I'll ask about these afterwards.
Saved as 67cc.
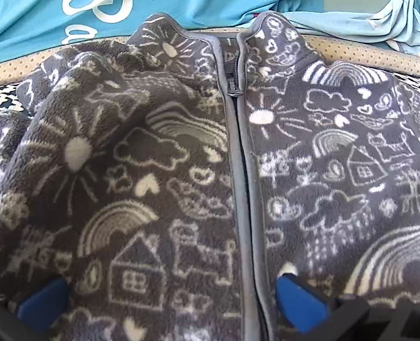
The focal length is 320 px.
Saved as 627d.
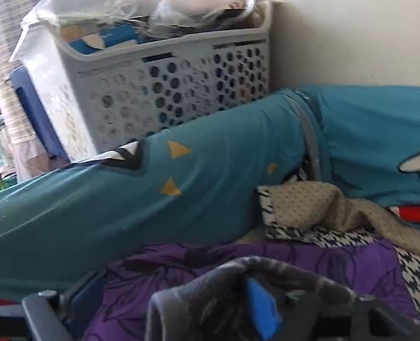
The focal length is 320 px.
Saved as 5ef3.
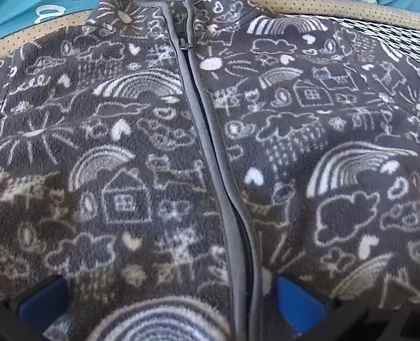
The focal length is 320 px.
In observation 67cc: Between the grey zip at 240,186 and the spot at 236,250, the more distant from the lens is the grey zip at 240,186.
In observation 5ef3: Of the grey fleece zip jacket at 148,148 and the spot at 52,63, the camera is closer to the grey fleece zip jacket at 148,148.
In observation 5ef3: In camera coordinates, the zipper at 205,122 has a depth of 20.3 centimetres.
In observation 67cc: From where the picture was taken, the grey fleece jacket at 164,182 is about 17.3 centimetres away.
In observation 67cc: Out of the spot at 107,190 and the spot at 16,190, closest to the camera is the spot at 16,190.
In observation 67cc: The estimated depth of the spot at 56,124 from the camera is 13.6 centimetres.
